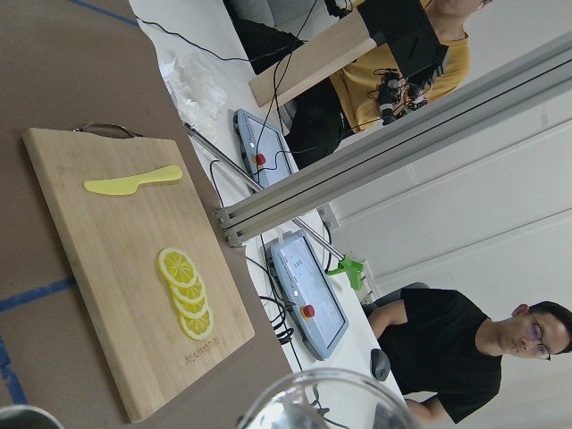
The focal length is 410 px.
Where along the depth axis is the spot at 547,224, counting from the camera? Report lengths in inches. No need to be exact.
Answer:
~86 inches
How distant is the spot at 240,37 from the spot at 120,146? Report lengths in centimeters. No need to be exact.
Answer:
~105 centimeters
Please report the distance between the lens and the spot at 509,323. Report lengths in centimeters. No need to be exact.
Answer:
~150 centimeters
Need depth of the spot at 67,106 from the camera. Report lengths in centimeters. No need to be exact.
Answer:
~52 centimeters
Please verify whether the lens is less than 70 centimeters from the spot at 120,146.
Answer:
yes
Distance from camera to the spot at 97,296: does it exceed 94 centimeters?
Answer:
no
